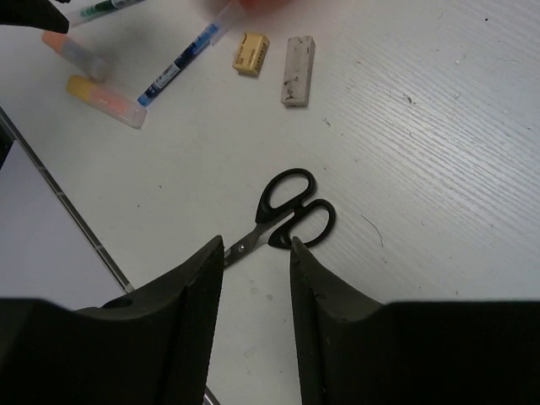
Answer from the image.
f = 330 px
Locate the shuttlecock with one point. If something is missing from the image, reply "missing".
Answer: missing
In this picture, how far from the camera is the black-handled scissors at [283, 215] in mm? Answer in a sentence. If something is missing from the image, reply "missing".
Answer: The black-handled scissors at [283, 215] are at a depth of 270 mm.
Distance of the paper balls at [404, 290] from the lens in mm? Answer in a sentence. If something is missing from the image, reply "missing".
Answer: missing
is the camera less than 200 mm away from the point at [226, 79]
Answer: no
